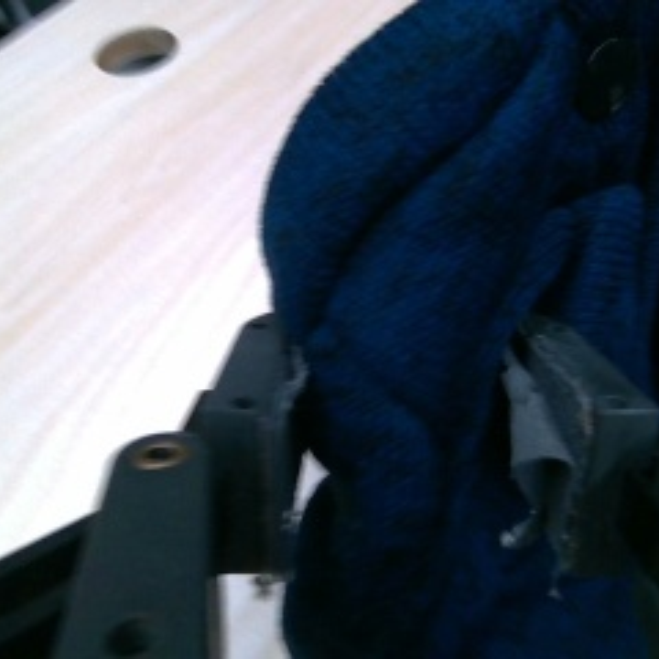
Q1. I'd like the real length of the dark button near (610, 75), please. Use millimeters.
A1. My estimate is 13 mm.

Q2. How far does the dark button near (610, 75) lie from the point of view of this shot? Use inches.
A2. 3.5 in, roughly.

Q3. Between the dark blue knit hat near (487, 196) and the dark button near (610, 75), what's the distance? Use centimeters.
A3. Looks like 3.0 cm.

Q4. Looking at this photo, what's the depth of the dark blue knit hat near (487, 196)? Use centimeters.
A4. The dark blue knit hat near (487, 196) sits about 8.1 cm away.

